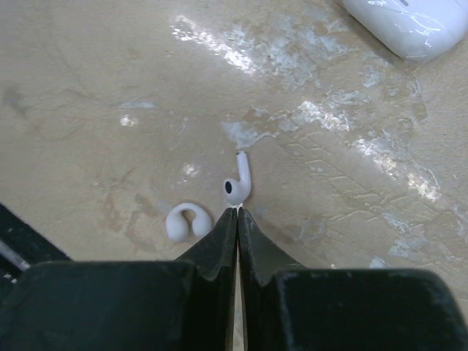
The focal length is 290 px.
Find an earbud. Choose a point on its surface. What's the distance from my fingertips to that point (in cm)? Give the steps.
Where the fingertips would meet: at (236, 214), depth ≈ 14.9 cm
Earbud: at (178, 229), depth ≈ 17.2 cm
Forward = object depth - fingertip depth = 17.2 - 14.9 = 2.3 cm
Right of the fingertips ≈ -3.5 cm
Down from the fingertips ≈ 1.2 cm
Total distance = √(forward² + right² + down²) = √(2.3² + (-3.5)² + 1.2²) = 4.4 cm
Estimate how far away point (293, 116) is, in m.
0.166
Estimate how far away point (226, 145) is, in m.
0.175
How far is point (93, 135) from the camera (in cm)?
18.9
